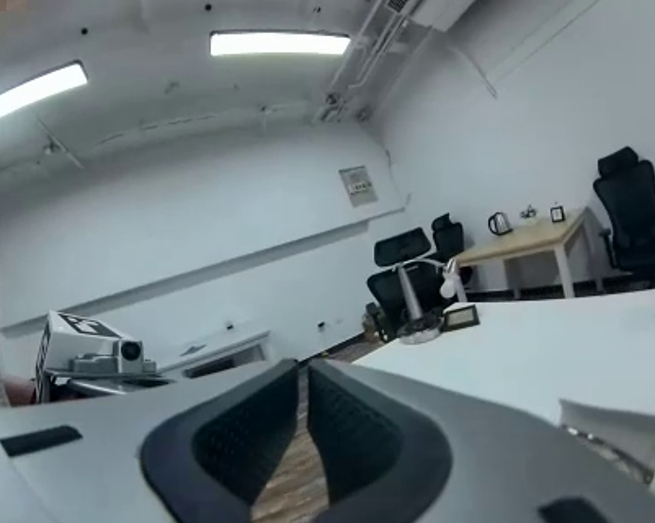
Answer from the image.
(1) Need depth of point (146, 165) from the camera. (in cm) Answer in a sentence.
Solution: Point (146, 165) is at a depth of 227.6 cm.
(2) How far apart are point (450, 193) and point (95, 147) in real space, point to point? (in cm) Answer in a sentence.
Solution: As the crow flies, point (450, 193) to point (95, 147) is 421.9 cm.
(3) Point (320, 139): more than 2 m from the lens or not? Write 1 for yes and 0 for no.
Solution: 1
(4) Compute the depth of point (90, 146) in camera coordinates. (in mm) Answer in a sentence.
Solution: From where the picture was taken, point (90, 146) is about 1768 mm away.
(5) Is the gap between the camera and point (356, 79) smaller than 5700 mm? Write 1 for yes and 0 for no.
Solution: 1
